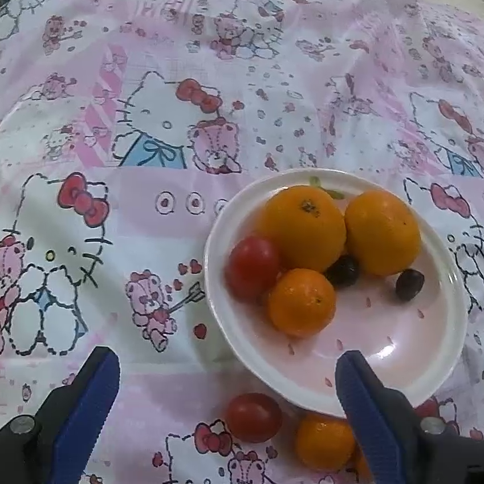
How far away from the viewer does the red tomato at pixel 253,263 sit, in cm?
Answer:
21.3 cm
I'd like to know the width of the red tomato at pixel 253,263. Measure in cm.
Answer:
3.2 cm
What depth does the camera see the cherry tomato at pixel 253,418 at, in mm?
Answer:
182 mm
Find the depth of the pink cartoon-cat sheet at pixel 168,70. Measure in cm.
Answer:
32.5 cm
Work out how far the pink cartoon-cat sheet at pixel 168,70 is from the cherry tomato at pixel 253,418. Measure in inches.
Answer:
13.0 in
